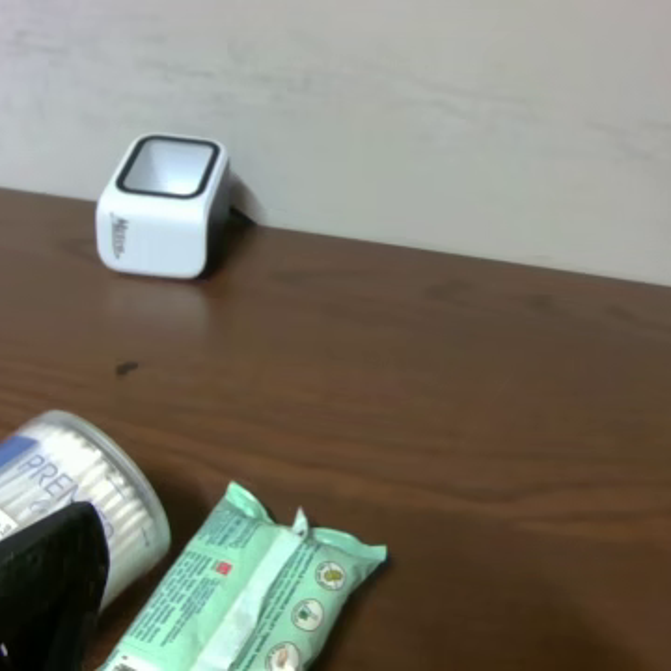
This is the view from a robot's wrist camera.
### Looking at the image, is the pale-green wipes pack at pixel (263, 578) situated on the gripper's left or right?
Left!

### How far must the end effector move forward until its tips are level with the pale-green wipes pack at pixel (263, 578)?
It's 10.4 cm.

